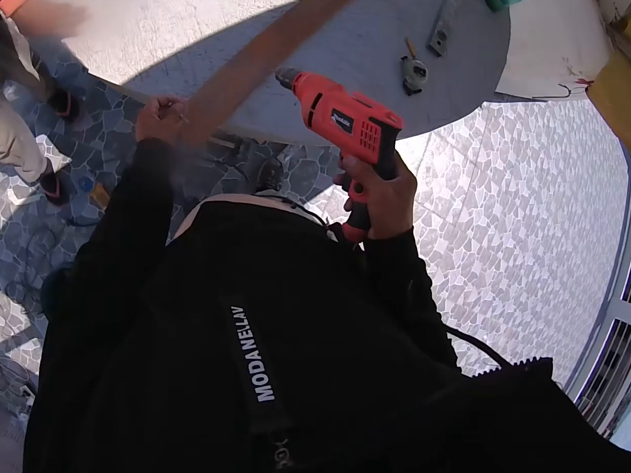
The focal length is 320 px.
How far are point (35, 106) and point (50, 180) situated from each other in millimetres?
371

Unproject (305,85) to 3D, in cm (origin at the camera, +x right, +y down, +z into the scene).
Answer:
(-0.8, -20.3, 39.2)

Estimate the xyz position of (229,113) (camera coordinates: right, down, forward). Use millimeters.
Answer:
(-163, -242, 568)

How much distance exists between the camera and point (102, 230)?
0.358 metres

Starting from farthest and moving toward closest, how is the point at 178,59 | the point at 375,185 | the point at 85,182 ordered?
the point at 85,182 > the point at 178,59 > the point at 375,185

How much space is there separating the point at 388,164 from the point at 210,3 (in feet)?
1.699

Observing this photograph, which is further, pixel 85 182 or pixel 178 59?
pixel 85 182

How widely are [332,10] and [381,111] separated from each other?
0.430 metres

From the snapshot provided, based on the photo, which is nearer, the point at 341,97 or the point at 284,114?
the point at 341,97

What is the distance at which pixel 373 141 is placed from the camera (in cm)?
35.7

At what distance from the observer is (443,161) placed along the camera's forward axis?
64.96 inches

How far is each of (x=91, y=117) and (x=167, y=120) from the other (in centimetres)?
95.5

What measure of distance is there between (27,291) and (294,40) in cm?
155.5

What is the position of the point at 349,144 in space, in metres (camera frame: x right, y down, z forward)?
(0.043, -0.110, 0.369)

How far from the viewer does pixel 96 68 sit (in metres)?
0.453

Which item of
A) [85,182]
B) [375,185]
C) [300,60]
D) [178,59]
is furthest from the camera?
[85,182]

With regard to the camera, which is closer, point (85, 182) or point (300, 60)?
point (300, 60)

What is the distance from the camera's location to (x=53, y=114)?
0.938 metres

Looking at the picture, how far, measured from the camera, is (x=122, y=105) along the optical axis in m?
1.069

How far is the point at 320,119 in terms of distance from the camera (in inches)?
15.04

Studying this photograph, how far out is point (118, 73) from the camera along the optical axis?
0.471 m

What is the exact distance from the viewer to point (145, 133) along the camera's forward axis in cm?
42.6

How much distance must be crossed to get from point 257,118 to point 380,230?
1.224 feet
